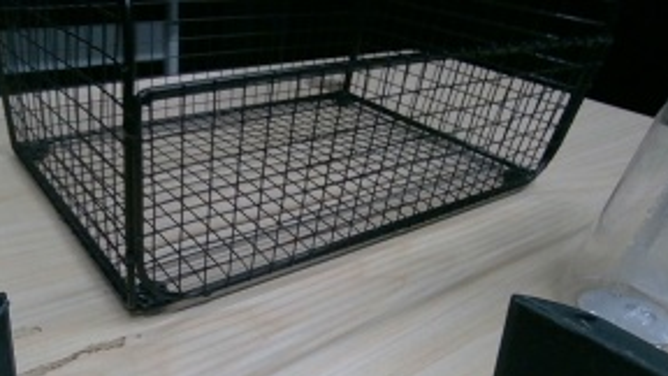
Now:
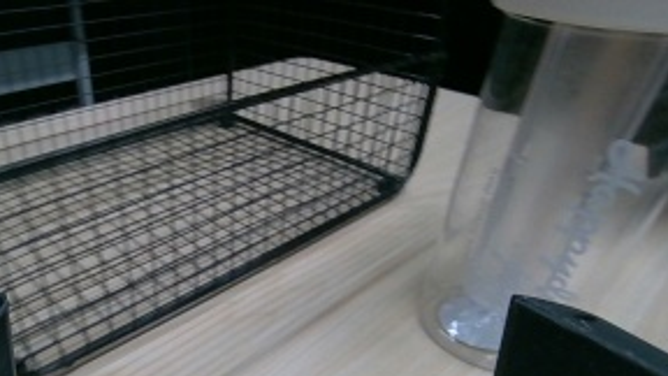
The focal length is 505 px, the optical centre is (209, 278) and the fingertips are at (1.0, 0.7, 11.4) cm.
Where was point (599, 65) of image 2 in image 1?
out of view
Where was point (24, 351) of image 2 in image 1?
[165, 276]
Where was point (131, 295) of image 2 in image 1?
[264, 241]
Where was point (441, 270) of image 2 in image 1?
[590, 259]
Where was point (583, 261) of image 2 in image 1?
out of view
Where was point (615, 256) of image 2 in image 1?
out of view
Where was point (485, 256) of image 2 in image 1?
[653, 250]
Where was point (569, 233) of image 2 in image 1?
out of view
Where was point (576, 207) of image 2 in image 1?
out of view
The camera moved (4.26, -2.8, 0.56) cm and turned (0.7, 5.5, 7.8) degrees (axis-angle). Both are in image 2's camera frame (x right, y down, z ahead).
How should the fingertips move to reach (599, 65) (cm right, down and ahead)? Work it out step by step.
Match in image 1: out of view, so can't triangulate
Depth by eye: about 15.6 cm
Right of the camera: about 12.2 cm
Down from the camera: about -6.7 cm
From the fingertips = (right, down, depth) - fingertips = (12.2, -6.7, 15.6) - (1.0, 0.7, 11.4) = (11.2, -7.4, 4.2) cm
Between the fingers? no
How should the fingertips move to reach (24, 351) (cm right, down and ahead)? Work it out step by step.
Match in image 1: (165, 276)
Lens distortion: small
With the camera's turn undone = (165, 276) rotated by (-0.7, -5.5, -7.8) degrees = (116, 292)
Parallax in x = 116 - 24 = 92 px
Pixels from centre = 116 - 209 = -93 px
Depth = (focal length * move right - pixels from centre * move ahead) / parallax = (505 * 4.26 - (-93) * 0.56) / 92 = (2151.3 - (-52.08)) / 92 = 2203.38 / 92 = 23.9 cm
Right of the camera = (x - centre x) * depth / focal length = (24 - 209) * 23.9 / 505 = -8.8 cm
Down from the camera = (y - centre y) * depth / focal length = (351 - 278) * 23.9 / 505 = 3.5 cm
From the fingertips = (right, down, depth) - fingertips = (-8.8, 3.5, 23.9) - (1.0, 0.7, 11.4) = (-9.8, 2.8, 12.5) cm
Between the fingers? no
